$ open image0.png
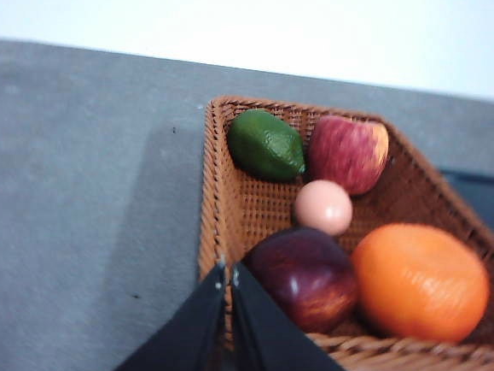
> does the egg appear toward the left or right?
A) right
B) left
A
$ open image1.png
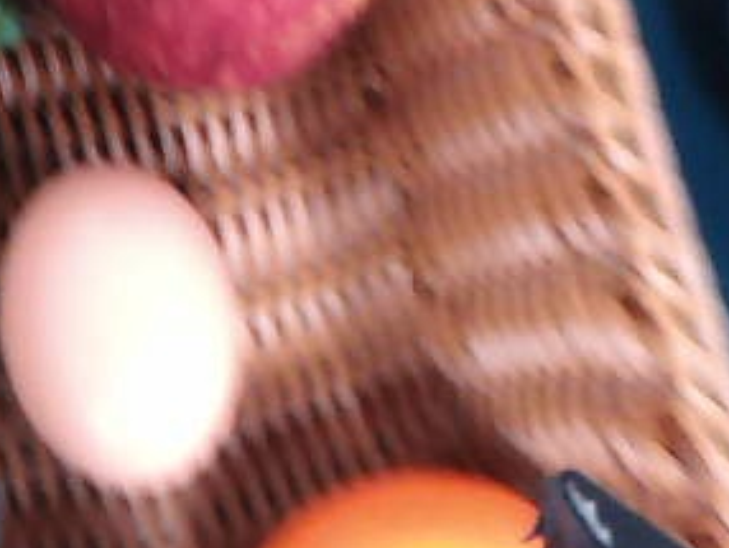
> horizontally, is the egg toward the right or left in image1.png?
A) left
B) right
A
